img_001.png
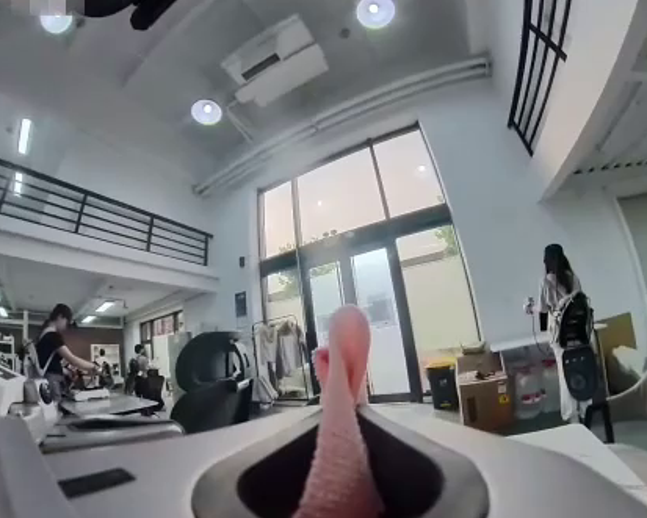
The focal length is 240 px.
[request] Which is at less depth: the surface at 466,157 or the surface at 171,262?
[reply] surface at 466,157
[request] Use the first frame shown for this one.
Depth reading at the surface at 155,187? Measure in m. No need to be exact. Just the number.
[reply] 4.4
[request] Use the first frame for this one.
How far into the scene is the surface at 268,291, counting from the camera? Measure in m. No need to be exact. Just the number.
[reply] 4.5
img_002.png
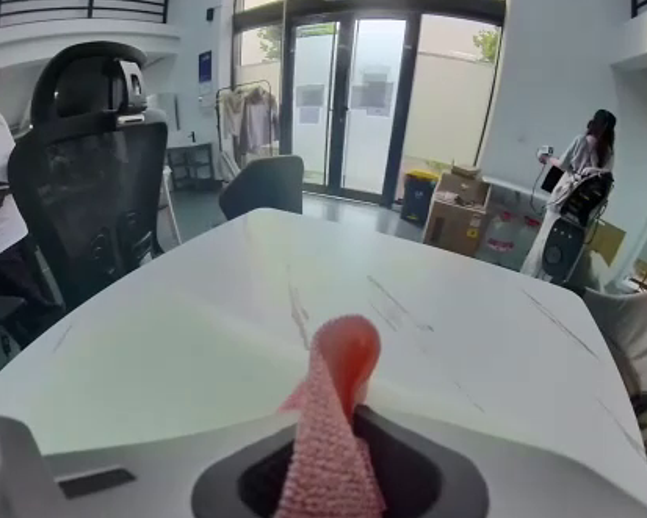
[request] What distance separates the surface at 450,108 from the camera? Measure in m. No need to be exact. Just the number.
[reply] 2.3
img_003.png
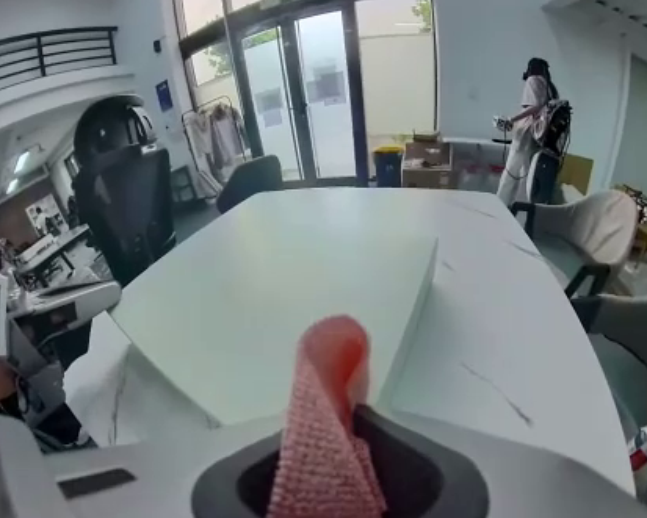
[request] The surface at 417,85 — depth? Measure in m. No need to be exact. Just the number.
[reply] 2.4
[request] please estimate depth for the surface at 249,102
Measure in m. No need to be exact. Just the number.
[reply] 3.1
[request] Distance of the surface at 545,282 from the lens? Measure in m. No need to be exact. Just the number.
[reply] 0.2
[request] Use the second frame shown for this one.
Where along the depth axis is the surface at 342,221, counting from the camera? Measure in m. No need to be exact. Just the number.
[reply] 2.7
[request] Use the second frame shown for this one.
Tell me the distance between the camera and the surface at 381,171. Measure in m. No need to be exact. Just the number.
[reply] 3.0
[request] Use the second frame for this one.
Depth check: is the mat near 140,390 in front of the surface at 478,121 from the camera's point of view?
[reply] yes
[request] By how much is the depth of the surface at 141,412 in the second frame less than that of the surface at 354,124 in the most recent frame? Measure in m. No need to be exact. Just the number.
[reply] 2.8
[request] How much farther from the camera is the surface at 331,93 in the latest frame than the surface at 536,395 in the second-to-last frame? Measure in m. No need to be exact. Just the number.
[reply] 2.7
